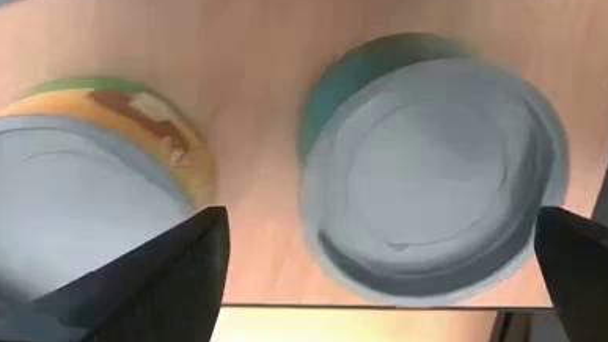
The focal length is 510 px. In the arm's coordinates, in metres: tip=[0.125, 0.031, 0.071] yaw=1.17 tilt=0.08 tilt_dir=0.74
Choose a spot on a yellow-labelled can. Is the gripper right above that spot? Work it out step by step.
Yellow-labelled can: at (49, 198)
Going straight down, the gripper lands at: (368, 146)
Offset right in the picture ≈ -0.076 m
Offset up in the picture ≈ 0.003 m
Picture right, in the arm's axes = (cos(yaw), sin(yaw)) = (cos(1.17), sin(1.17)) = (0.390, 0.921)
Picture up, in the arm's axes = (-sin(yaw), cos(yaw)) = (-0.921, 0.390)
Move = offset right × picture right + offset up × picture up = -0.076 × (0.390, 0.921) + 0.003 × (-0.921, 0.390) = (-0.032, -0.069) m
Goal = tip + move = (0.125, 0.031) + (-0.032, -0.069) = (0.093, -0.038) m
Distance to move = √((-0.032)² + (-0.069)²) = 0.076 m
Lined up (within 0.02 m)? 0.076 ≥ 0.02, so no
